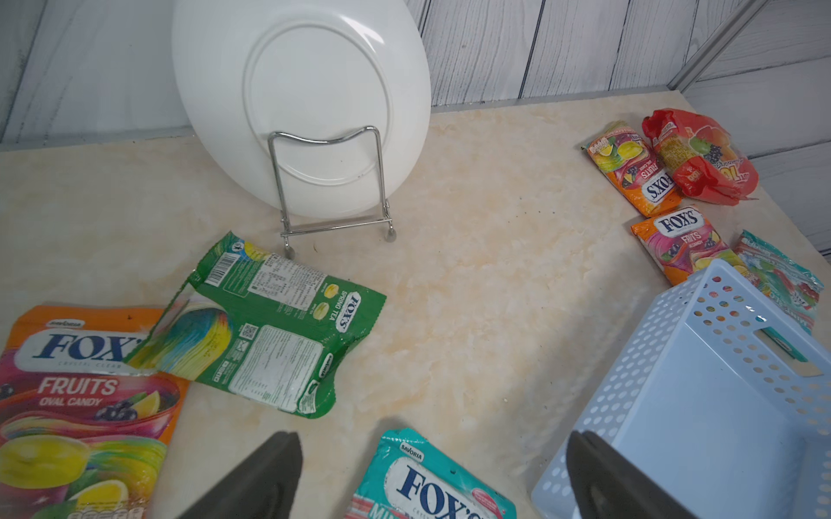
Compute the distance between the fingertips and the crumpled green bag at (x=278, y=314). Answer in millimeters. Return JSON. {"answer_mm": 223}
